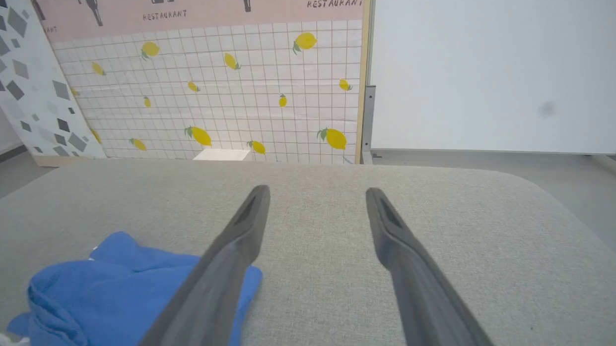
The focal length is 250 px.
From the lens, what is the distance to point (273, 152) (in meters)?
0.968

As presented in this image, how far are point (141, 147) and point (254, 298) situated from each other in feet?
3.571

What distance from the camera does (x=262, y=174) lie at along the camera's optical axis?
434 mm

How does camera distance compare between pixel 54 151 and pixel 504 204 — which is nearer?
pixel 504 204

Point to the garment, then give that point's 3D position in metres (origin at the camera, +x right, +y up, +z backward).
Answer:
(106, 286), at (-0.185, -0.105, -0.219)

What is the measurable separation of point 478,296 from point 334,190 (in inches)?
8.70

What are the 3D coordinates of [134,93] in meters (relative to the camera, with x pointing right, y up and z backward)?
(-0.671, 0.307, -0.927)

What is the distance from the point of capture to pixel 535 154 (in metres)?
1.029

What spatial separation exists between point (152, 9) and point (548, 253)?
1110mm

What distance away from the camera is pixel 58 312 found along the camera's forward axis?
198 millimetres

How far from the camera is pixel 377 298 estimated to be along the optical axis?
0.801 ft

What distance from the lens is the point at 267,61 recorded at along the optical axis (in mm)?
790

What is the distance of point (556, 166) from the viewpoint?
3.137 ft

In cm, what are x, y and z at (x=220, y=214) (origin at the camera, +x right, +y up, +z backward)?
(-12.4, -5.9, -34.4)

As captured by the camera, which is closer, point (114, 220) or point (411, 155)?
point (114, 220)

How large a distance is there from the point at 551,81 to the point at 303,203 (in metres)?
1.041

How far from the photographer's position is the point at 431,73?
2.827 ft

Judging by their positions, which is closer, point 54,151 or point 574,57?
point 574,57
